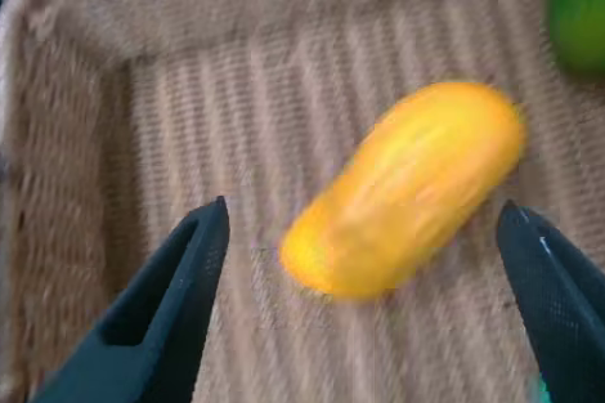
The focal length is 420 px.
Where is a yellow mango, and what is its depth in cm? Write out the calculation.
Location: (440, 149)
Edges: (317, 289), (494, 90)
Size in pixels = √((494 - 317)² + (289 - 90)²) = 266 px
Physical size ≈ 11.3 cm
Depth = focal length × physical size / size in pixels = 420 × 11.3 / 266 = 17.8 cm
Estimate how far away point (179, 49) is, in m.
0.257
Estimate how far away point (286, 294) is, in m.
0.220
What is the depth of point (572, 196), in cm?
21.1
